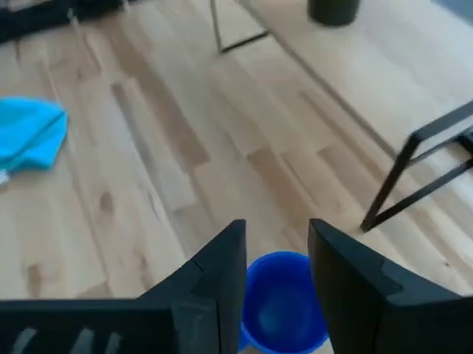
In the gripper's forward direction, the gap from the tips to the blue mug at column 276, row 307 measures 185 millimeters.
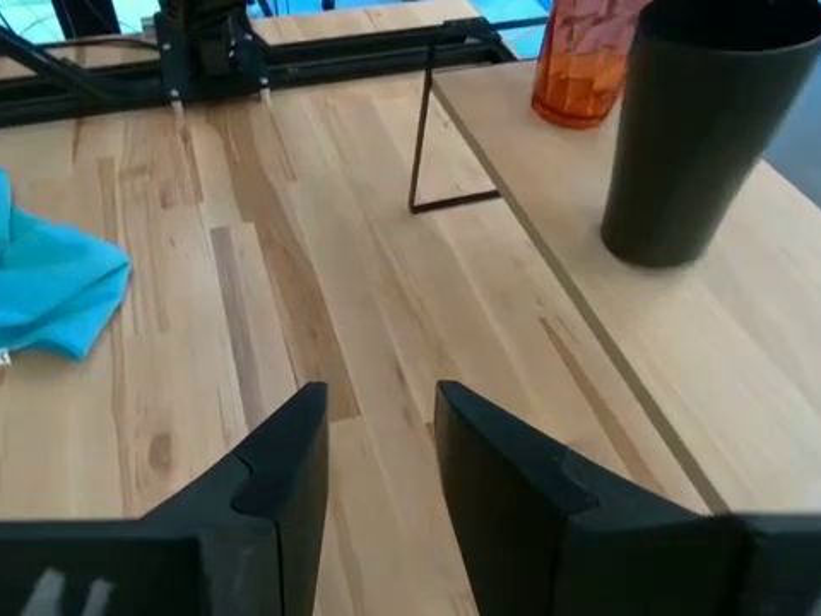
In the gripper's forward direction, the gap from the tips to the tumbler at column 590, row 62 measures 329 millimeters.
